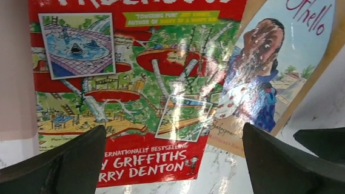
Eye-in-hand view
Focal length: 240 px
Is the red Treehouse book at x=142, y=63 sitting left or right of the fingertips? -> Measured against the claw, the red Treehouse book at x=142, y=63 lies left.
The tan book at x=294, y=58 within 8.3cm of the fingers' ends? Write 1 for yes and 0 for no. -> 0
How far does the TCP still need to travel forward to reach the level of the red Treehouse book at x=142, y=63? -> Counting only the direction the gripper points, the red Treehouse book at x=142, y=63 is ahead of the jaw tips by 0.041m.
